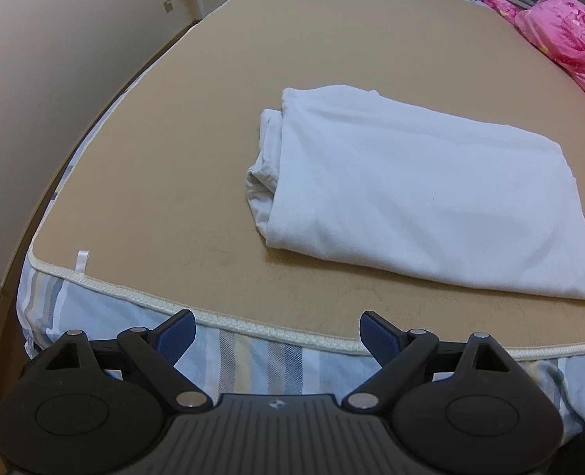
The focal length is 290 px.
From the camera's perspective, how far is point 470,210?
1.024 ft

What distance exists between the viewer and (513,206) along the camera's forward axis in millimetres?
310

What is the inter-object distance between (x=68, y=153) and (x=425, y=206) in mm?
1588

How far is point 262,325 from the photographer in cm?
27.0

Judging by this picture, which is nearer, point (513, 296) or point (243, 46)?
point (513, 296)

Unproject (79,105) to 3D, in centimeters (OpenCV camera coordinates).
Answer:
(-109.0, -69.9, 112.2)

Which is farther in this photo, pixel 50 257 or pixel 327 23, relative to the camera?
pixel 327 23

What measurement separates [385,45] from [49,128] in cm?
144.4

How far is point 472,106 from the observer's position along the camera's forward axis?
1.462 feet

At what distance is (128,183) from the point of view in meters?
0.39

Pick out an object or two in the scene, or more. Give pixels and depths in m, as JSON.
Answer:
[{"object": "tan mat", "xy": [178, 147], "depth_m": 0.425}, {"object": "striped sheet", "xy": [248, 364], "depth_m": 0.256}, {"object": "folded white cloth", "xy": [424, 201], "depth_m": 0.322}]

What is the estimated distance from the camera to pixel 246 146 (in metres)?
0.41

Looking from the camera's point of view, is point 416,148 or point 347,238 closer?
point 347,238

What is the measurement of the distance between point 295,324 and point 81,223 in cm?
35.3

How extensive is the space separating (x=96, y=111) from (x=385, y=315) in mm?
1700

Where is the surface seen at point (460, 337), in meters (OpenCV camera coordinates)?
(0.176, 0.102, 0.258)

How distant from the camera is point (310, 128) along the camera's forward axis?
34.8 centimetres

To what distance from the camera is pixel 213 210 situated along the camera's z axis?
345 mm
